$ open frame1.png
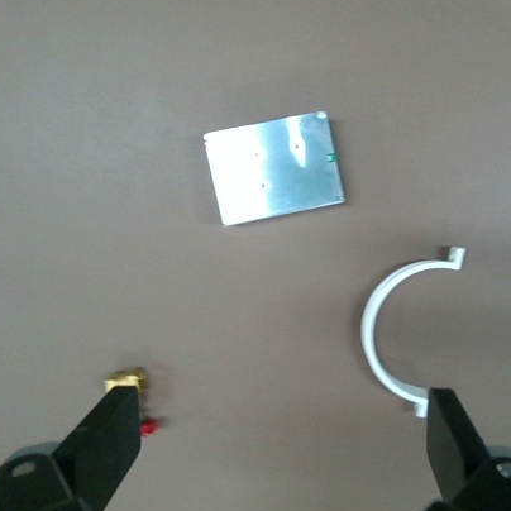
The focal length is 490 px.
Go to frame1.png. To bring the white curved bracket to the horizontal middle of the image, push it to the left.
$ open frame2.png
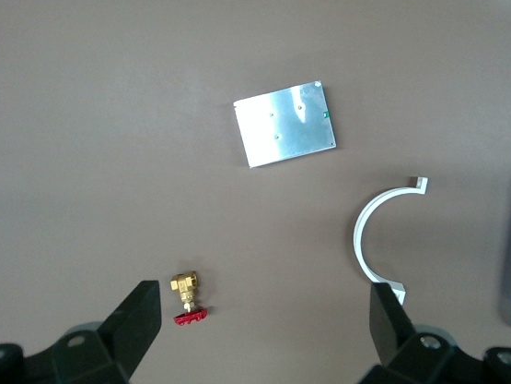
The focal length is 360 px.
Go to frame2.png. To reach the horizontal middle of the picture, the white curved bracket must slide left.
